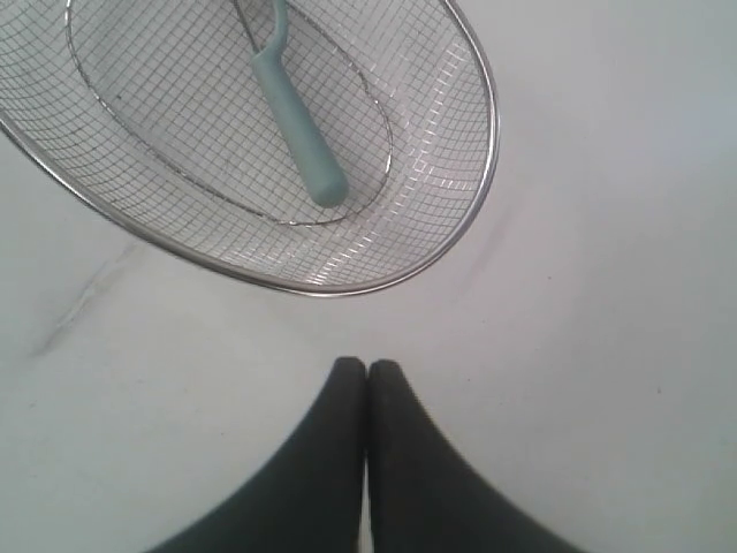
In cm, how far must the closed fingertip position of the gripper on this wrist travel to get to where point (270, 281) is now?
16.5

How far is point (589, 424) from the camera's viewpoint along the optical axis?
381 mm

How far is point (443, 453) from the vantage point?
0.08 m

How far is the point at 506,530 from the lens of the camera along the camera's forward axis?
0.06m

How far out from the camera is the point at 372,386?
3.99 inches

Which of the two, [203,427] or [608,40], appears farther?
[608,40]

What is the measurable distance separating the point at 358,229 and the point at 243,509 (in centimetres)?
29.1

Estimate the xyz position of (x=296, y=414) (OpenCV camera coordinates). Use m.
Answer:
(-0.042, 0.097, 0.342)

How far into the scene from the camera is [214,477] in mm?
328

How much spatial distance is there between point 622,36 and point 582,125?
3.05 inches

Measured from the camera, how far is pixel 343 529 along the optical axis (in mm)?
62

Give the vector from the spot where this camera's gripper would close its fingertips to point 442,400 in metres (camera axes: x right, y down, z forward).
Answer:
(0.049, 0.062, 0.241)

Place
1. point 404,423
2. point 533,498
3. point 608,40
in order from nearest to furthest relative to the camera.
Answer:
point 404,423 → point 533,498 → point 608,40

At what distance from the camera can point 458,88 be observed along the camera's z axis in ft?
1.08

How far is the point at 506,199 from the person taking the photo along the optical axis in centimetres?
38.6

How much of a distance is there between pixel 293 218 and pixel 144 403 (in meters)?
0.14

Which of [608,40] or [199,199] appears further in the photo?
[608,40]

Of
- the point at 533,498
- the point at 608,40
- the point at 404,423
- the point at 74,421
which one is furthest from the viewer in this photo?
the point at 608,40

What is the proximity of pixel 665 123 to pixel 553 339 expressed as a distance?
0.596 ft

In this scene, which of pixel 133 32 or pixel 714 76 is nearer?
pixel 133 32

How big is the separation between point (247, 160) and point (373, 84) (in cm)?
9.5

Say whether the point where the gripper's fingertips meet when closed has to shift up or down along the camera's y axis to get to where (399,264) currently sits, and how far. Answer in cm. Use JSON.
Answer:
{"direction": "up", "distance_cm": 2.6}

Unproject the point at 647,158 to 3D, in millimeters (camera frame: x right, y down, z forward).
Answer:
(202, -68, 412)

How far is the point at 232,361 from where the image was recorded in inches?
13.26

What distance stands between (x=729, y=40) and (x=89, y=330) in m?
0.49

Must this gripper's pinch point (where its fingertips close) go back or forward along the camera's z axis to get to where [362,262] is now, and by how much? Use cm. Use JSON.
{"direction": "forward", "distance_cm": 20.1}

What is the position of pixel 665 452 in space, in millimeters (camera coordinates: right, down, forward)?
(203, 136, 391)
